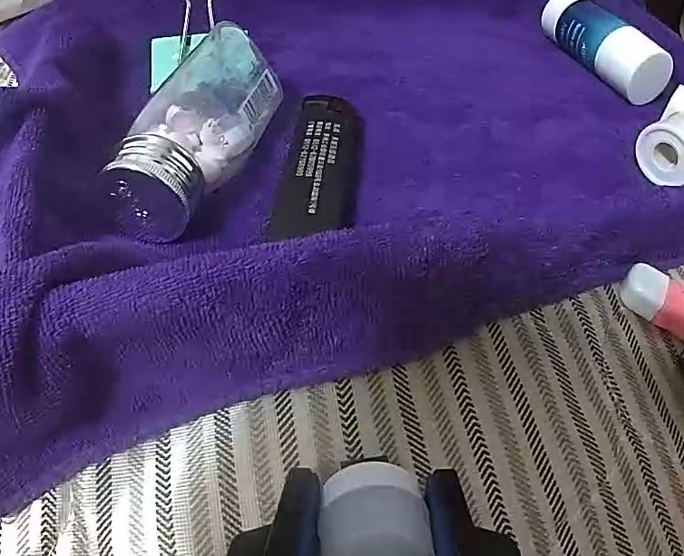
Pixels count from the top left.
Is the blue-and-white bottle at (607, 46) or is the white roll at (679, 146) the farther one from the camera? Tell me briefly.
the blue-and-white bottle
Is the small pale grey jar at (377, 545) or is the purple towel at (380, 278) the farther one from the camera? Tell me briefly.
the purple towel
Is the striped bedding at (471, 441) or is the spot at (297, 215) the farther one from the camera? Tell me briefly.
the spot at (297, 215)
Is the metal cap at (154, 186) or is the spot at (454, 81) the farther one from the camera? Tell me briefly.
the spot at (454, 81)
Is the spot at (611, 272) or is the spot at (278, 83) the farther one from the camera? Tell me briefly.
the spot at (278, 83)
